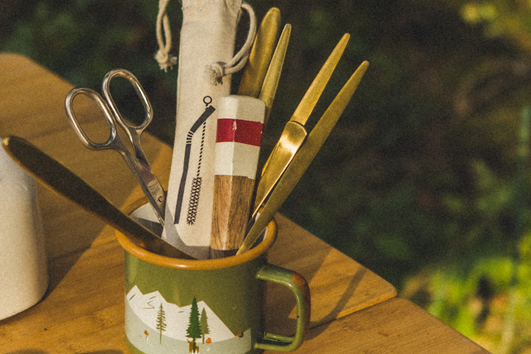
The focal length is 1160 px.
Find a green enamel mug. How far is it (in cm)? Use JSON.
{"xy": [205, 309], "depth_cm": 66.7}
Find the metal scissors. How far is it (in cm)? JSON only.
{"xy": [116, 140], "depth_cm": 68.5}
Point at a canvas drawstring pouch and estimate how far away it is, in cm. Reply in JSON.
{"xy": [198, 102], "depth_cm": 67.4}
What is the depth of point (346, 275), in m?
0.802
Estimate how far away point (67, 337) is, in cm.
74.0
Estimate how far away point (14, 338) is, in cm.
74.0
